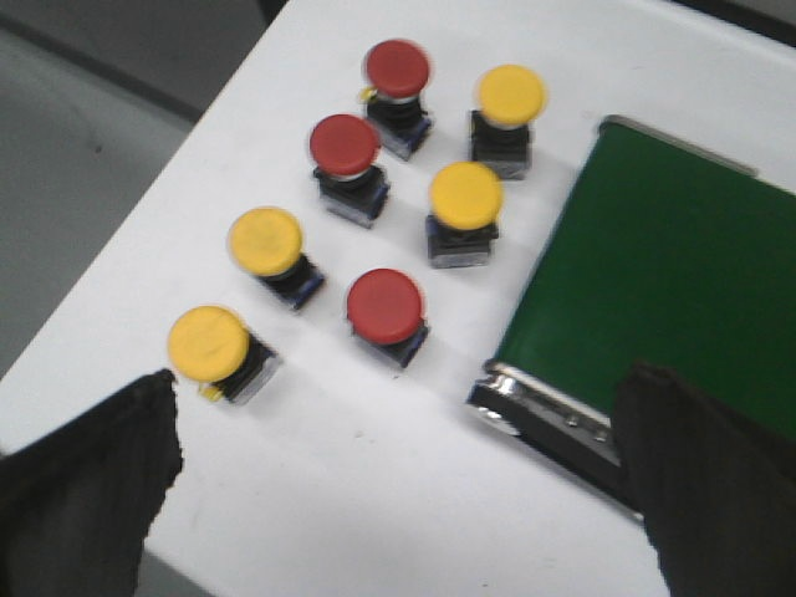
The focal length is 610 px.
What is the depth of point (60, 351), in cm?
36.5
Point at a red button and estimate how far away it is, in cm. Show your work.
Position in the image: (386, 301)
Edges: (347, 306), (422, 306)
Span in the image = 422 - 347 = 75 px
True span ≈ 3.6 cm
Distance = focal length * true span / span in the image = 610 * 3.6 / 75 = 29.3 cm
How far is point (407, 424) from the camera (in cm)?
34.5
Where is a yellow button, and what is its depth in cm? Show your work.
Position in the image: (465, 189)
Edges: (430, 195), (501, 195)
Span in the image = 501 - 430 = 71 px
True span ≈ 3.6 cm
Distance = focal length * true span / span in the image = 610 * 3.6 / 71 = 30.9 cm
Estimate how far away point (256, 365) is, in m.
0.327
